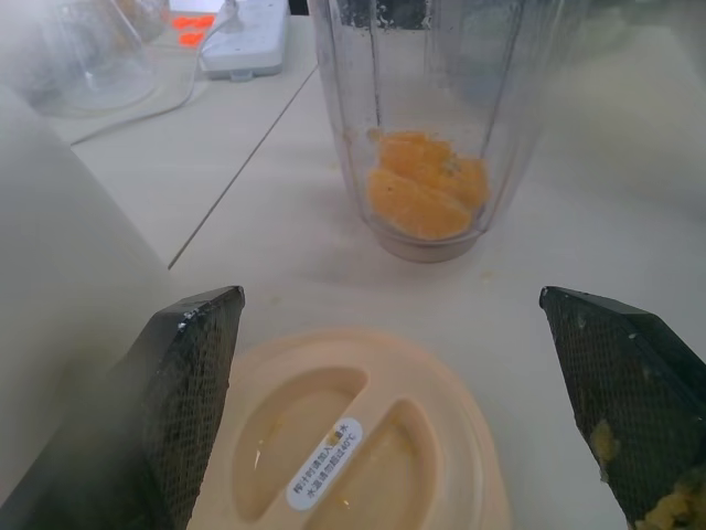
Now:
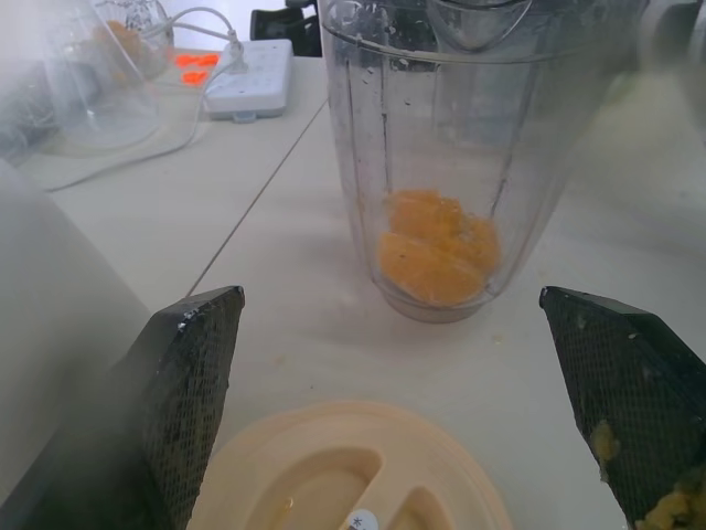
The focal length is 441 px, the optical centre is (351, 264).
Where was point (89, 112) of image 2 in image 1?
[88, 73]
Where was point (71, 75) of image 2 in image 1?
[68, 37]
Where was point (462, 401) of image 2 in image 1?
[450, 331]
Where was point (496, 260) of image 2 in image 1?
[483, 194]
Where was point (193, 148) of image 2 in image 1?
[191, 106]
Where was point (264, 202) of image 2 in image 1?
[261, 155]
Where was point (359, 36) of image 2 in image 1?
out of view
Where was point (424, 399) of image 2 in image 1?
[413, 329]
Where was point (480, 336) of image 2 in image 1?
[469, 273]
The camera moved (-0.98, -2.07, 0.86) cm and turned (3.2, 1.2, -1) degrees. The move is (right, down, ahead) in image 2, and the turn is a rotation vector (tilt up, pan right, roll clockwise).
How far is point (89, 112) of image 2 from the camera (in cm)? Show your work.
Same point in image 1: (88, 73)
Lens distortion: small
With the camera's turn undone = (88, 73) rotated by (-3.2, -1.2, 1) degrees = (85, 95)
Parallax in y = 95 − 112 = -17 px
Pixels from centre = 95 − 264 = -169 px
Depth = (focal length × move down − pixels from centre × move ahead) ÷ parallax = (441 × (-2.07) − (-169) × 0.86) ÷ (-17) = (-912.87 − (-145.34)) ÷ (-17) = -767.53 ÷ (-17) = 45.1 cm
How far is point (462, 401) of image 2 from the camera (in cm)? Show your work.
Same point in image 1: (450, 331)
Lens distortion: small
With the camera's turn undone = (450, 331) rotated by (-3.2, -1.2, 1) degrees = (440, 358)
Parallax in y = 358 − 401 = -43 px
Pixels from centre = 358 − 264 = 94 px
Depth = (focal length × move down − pixels from centre × move ahead) ÷ parallax = (441 × (-2.07) − 94 × 0.86) ÷ (-43) = (-912.87 − 80.84) ÷ (-43) = -993.71 ÷ (-43) = 23.1 cm
